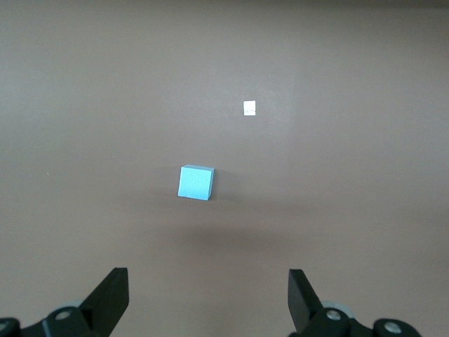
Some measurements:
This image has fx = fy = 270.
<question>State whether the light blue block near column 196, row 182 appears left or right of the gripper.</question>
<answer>left</answer>
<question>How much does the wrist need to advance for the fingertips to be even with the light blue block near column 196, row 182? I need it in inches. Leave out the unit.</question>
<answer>14.7</answer>
